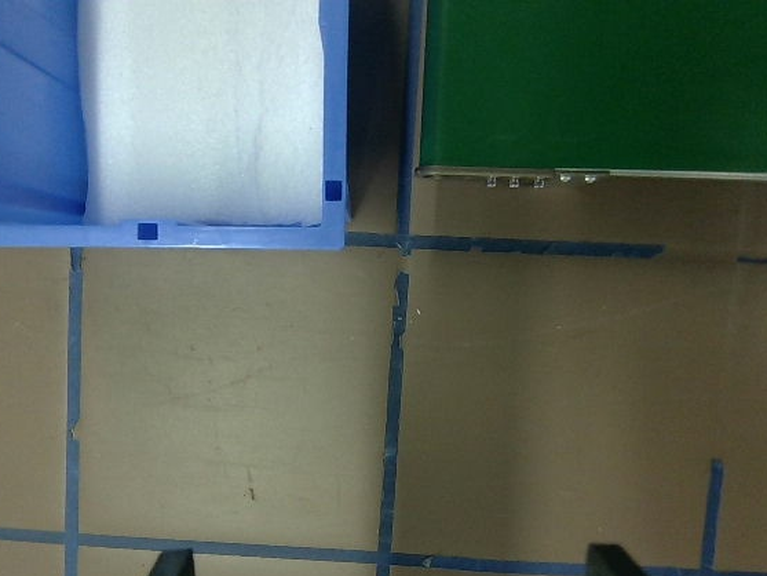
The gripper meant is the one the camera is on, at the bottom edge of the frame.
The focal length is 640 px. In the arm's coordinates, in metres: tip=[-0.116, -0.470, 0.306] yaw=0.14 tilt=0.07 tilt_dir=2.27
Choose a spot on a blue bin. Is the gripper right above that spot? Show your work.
Blue bin: at (21, 152)
Where the gripper would land: (371, 387)
Error right in the picture ~ -0.201 m
Error up in the picture ~ 0.153 m
Picture right, in the arm's axes = (cos(yaw), sin(yaw)) = (cos(0.14), sin(0.14)) = (0.990, 0.140)
Picture up, in the arm's axes = (-sin(yaw), cos(yaw)) = (-0.140, 0.990)
Move = error right * picture right + error up * picture up = -0.201 * (0.990, 0.140) + 0.153 * (-0.140, 0.990) = (-0.220, 0.123) m
New position = tip + move = (-0.116, -0.470) + (-0.220, 0.123) = (-0.336, -0.347) m
Distance to move = sqrt((-0.220)**2 + 0.123**2) = 0.252 m
Lined up (within 0.02 m)? 0.252 >= 0.02, so no
